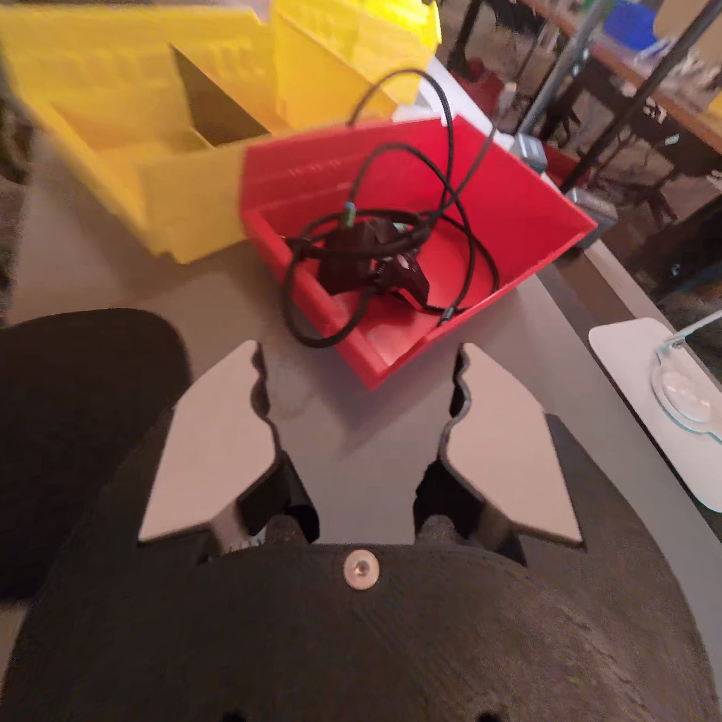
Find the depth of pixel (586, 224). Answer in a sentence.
Relative to the camera, pixel (586, 224) sits at a depth of 31.9 cm.
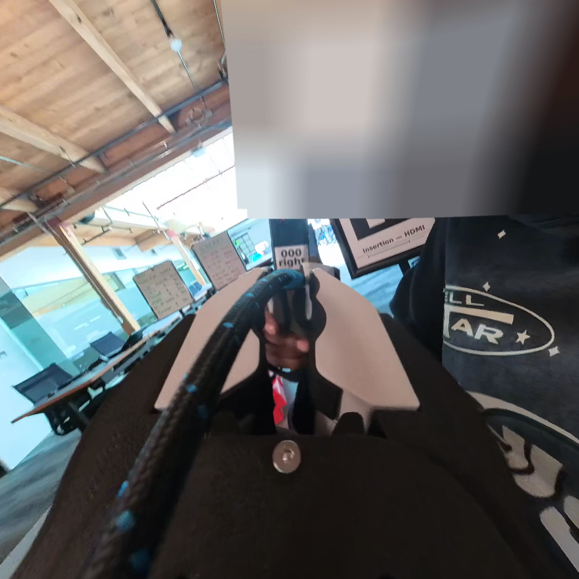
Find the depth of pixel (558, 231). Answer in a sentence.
Relative to the camera, pixel (558, 231) sits at a depth of 17.2 cm.
